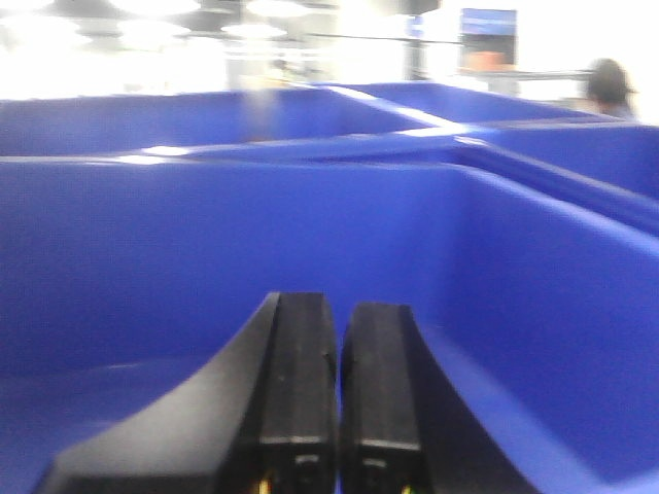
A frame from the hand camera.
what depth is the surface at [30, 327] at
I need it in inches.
16.0 in.

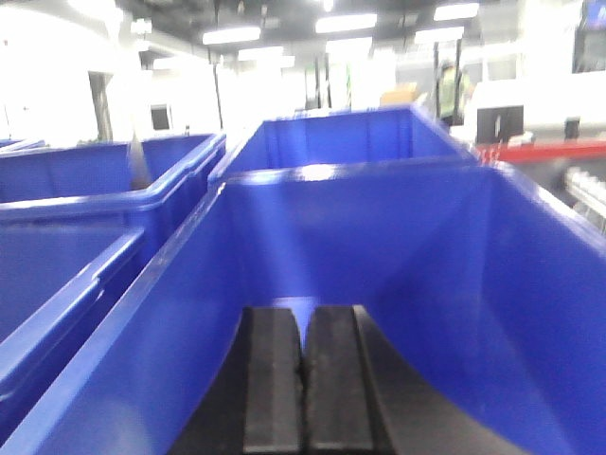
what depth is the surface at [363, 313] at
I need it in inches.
4.3 in.

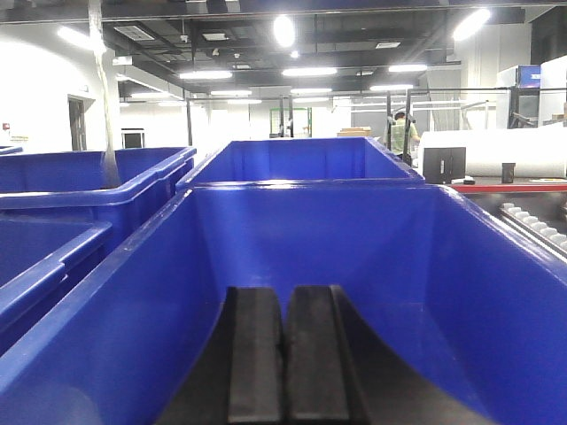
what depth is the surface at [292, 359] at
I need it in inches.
3.3 in.

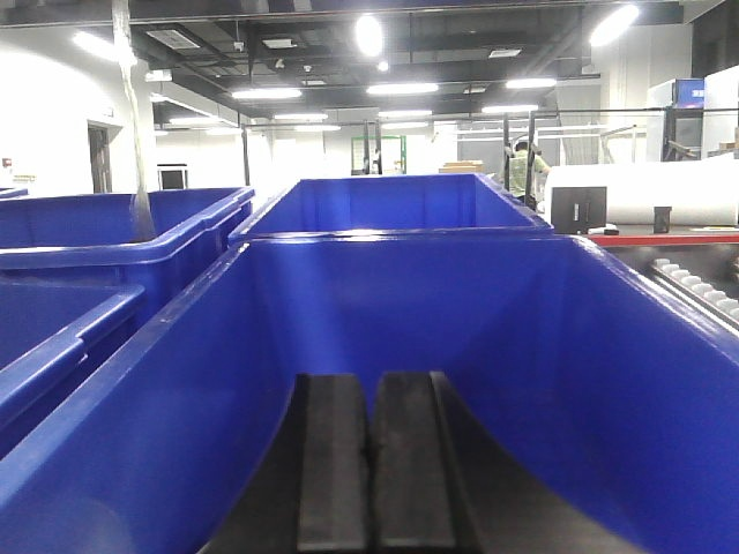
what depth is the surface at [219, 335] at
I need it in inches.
18.2 in.

